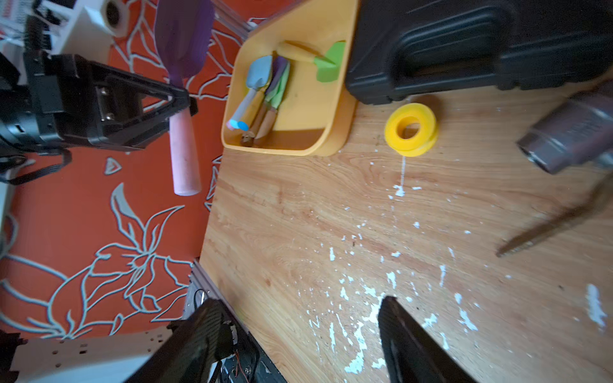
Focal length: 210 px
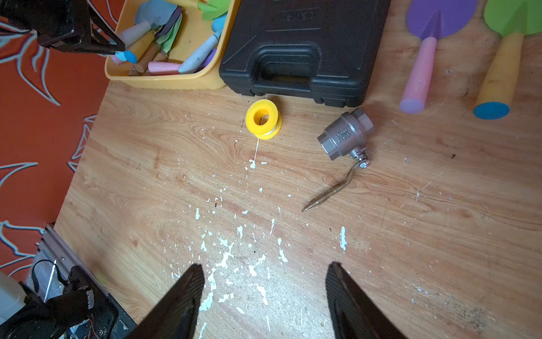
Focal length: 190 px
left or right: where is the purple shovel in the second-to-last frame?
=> Left.
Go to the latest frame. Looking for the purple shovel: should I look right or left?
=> Right.
